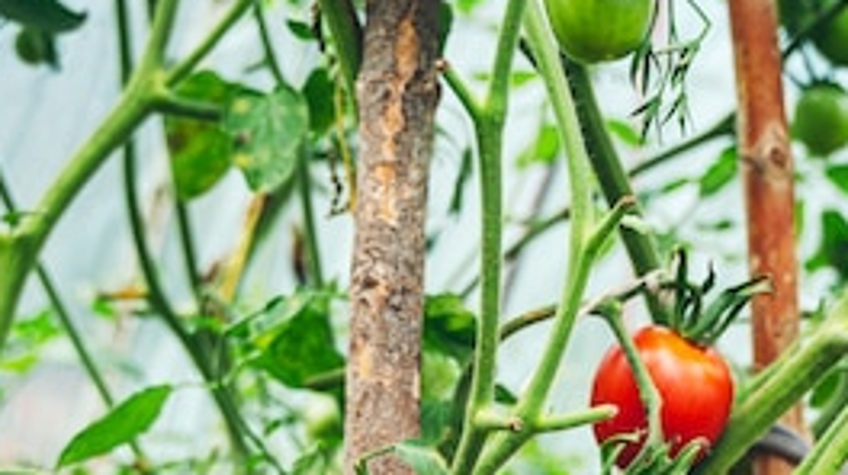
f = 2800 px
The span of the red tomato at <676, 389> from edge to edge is 6.0 centimeters.
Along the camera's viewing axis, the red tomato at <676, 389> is 117.6 centimeters out.
